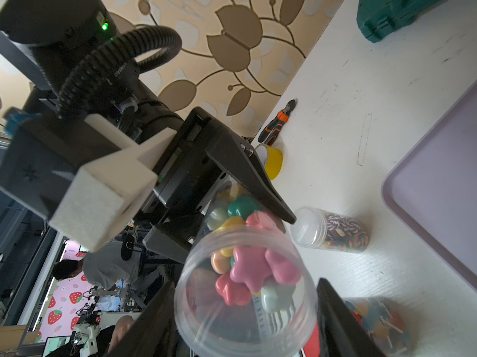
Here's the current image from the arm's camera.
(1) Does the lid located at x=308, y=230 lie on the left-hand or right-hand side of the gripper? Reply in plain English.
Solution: Horizontally, the lid located at x=308, y=230 is offset from the gripper to the right.
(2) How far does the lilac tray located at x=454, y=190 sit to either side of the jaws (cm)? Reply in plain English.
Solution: The side offset from the fingertips to the lilac tray located at x=454, y=190 works out to 25.7 cm to the right.
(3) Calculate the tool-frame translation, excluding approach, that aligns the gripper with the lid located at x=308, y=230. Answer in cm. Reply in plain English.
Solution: In the tool frame, pointing the fingers straight at the lid located at x=308, y=230 calls for a shift of 9.1 cm to the right and 9.5 cm down.
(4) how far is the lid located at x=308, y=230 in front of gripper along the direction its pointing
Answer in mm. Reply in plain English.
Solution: Along the tool axis, the lid located at x=308, y=230 sits beyond the tool tip by 156 mm.
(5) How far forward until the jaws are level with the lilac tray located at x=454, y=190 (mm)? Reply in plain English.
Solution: Ignoring sideways offset, the lilac tray located at x=454, y=190 is ahead of the fingertips along the approach axis by 153 mm.
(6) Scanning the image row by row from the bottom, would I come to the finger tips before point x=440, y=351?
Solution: No.
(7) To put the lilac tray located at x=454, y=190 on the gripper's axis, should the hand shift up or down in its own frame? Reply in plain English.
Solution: To aim directly at the lilac tray located at x=454, y=190, the end effector must shift, in its own frame, down.
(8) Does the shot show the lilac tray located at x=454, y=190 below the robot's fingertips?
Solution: No.
